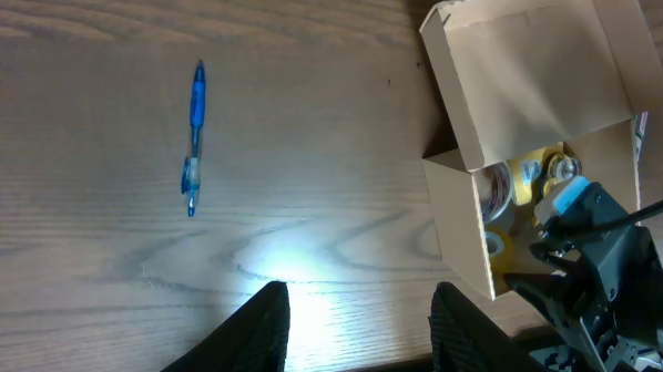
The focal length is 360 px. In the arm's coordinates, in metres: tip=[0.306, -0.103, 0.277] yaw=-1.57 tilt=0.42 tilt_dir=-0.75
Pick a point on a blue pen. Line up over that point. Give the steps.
Blue pen: at (195, 140)
Where the gripper would land: (274, 163)
Offset right in the image ≈ -0.073 m
Offset up in the image ≈ 0.025 m
Image right, in the arm's axes = (cos(yaw), sin(yaw)) = (cos(-1.57), sin(-1.57)) = (0.001, -1.000)
Image up, in the arm's axes = (-sin(yaw), cos(yaw)) = (1.000, 0.001)
Move = offset right × image right + offset up × image up = -0.073 × (0.001, -1.000) + 0.025 × (1.000, 0.001) = (0.025, 0.073) m
New position = tip + move = (0.306, -0.103) + (0.025, 0.073) = (0.331, -0.030) m
Distance to move = √(0.025² + 0.073²) = 0.077 m
Lined up to begin with (within 0.02 m)? 0.077 ≥ 0.02, so no
